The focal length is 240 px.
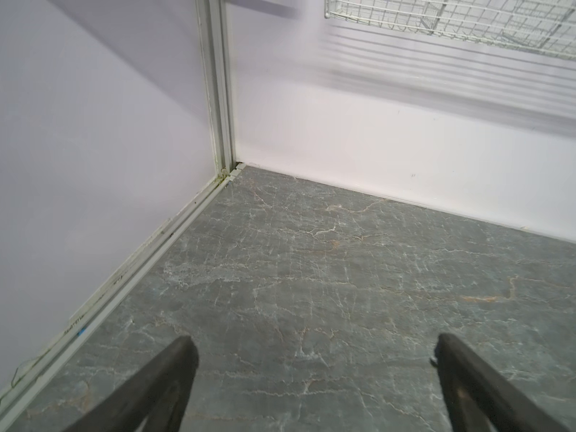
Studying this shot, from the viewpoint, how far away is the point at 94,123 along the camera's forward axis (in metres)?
0.280

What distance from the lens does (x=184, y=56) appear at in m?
0.386

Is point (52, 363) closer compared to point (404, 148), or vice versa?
point (52, 363)

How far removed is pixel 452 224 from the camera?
1.397 ft

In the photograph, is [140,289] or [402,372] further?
[140,289]

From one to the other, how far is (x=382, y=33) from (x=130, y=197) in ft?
1.420

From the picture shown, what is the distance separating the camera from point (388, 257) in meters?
0.359

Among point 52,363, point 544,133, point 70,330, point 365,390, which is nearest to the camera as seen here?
point 365,390

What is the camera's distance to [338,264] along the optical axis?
346 millimetres

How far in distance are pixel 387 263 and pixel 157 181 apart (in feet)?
1.187

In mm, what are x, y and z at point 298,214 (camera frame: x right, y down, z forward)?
(20, -2, 423)

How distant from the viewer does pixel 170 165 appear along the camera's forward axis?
0.400 meters

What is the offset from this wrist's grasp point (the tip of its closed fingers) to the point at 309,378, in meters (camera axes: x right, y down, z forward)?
(0.014, 0.099, 0.145)

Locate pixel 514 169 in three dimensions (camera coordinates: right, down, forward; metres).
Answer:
(0.417, -0.080, 0.407)

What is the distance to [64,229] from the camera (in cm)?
27.2

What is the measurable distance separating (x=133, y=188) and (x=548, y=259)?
656 millimetres

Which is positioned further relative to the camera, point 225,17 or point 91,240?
point 225,17

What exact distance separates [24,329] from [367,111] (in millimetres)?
515

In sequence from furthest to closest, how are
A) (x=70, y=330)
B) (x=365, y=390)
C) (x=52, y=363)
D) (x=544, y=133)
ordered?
(x=544, y=133)
(x=70, y=330)
(x=52, y=363)
(x=365, y=390)

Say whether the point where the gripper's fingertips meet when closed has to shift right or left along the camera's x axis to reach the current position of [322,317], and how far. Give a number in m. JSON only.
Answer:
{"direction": "right", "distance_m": 0.033}

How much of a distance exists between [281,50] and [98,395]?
19.05 inches

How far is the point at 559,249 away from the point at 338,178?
418mm

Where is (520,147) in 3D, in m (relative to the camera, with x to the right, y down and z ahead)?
(0.411, -0.114, 0.388)

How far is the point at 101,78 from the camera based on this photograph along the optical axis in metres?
0.277

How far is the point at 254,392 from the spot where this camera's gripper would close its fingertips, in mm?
175

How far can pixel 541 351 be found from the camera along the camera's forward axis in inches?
10.25

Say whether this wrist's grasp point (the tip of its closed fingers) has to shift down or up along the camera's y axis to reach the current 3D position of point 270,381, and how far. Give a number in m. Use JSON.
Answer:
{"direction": "down", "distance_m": 0.098}
